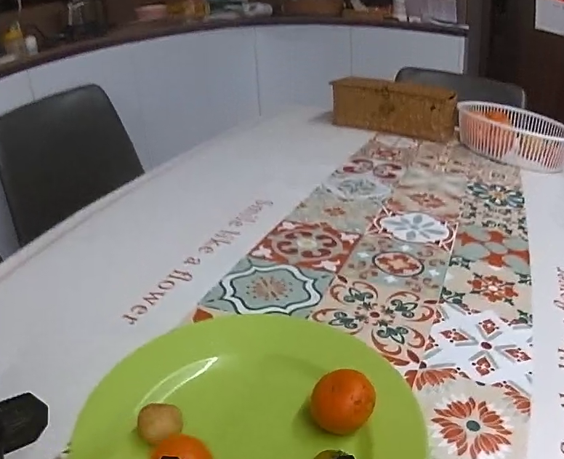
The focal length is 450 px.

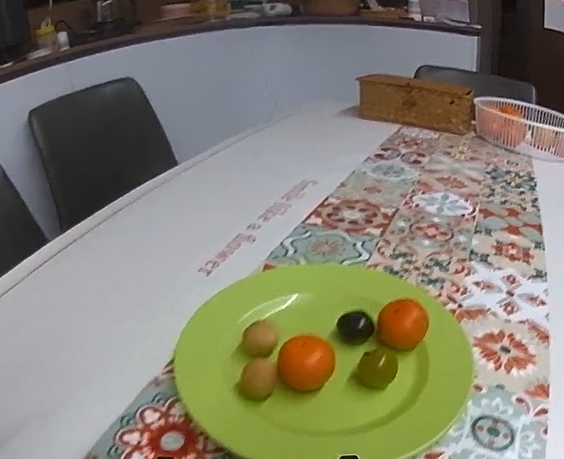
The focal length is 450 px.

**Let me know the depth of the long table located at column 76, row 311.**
40.7 cm

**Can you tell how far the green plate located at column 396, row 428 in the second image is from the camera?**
25.3 cm

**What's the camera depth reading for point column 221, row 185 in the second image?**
67.4 cm

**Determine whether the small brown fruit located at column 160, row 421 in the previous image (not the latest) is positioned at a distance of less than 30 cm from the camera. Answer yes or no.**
Yes

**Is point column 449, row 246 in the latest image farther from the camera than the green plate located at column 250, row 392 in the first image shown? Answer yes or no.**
Yes

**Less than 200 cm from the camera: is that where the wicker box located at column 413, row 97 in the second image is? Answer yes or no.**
Yes

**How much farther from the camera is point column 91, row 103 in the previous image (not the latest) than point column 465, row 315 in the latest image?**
70.5 cm

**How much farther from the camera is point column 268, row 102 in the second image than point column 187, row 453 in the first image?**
176.4 cm

